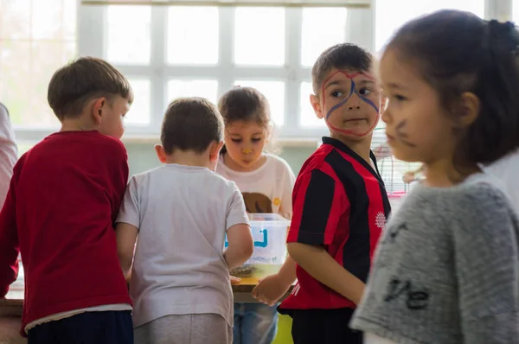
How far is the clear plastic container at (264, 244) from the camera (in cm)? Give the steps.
Edges: (259, 213), (259, 279)
Physical size ≈ 20.3 cm
Apparent size = 279 − 213 = 66 px
Focal length ≈ 630 px
Depth = focal length × physical size ÷ apparent size = 630 × 20.3 ÷ 66 = 193.8 cm
